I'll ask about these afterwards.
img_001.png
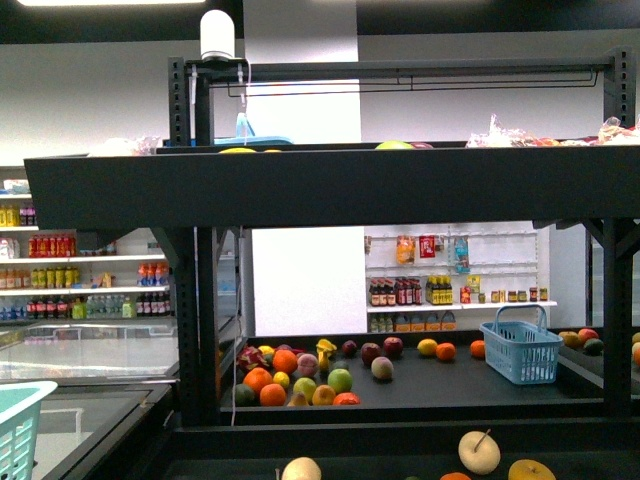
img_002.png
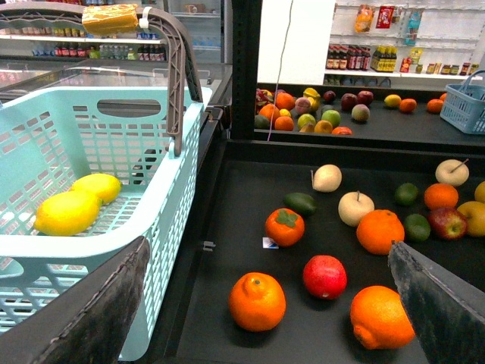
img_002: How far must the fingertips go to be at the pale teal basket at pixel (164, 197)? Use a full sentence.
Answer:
Measured from the fingertips, the pale teal basket at pixel (164, 197) is 0.135 m away.
